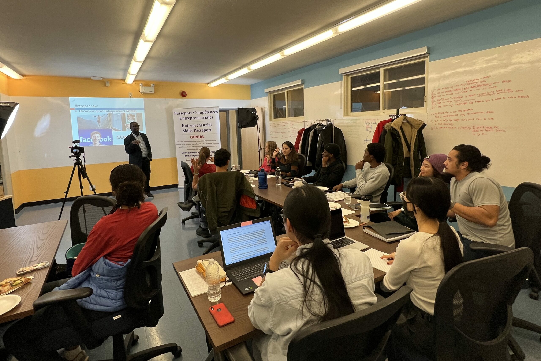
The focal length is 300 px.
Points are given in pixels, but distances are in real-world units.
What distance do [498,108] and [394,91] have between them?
1617 mm

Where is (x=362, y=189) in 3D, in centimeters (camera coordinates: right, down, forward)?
(101, 10, 333)

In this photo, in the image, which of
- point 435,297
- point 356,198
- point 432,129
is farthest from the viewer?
point 432,129

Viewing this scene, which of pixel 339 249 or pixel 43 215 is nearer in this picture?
pixel 339 249

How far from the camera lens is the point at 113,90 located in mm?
6852

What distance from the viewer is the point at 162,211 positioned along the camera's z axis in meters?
1.79

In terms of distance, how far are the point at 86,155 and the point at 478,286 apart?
7498 millimetres

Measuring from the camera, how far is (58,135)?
6430 millimetres

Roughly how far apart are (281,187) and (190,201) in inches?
50.5

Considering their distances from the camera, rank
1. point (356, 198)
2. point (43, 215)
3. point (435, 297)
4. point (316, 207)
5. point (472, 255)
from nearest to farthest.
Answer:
point (316, 207)
point (435, 297)
point (472, 255)
point (356, 198)
point (43, 215)

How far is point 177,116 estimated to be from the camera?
732cm

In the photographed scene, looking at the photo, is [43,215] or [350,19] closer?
[350,19]

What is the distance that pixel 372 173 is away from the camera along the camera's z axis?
3342 millimetres

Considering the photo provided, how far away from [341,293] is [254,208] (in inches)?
89.5

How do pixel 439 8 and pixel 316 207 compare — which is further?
pixel 439 8

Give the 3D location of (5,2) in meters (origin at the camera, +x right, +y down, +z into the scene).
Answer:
(-2.37, -1.60, 2.70)

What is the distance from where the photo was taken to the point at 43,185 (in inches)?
252

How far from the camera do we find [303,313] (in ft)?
3.19

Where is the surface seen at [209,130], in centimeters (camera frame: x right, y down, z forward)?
(-150, -123, 746)

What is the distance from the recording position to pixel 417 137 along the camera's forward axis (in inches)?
155

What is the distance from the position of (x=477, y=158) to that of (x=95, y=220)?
114 inches

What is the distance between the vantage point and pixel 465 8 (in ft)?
10.6

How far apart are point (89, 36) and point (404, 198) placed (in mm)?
4057
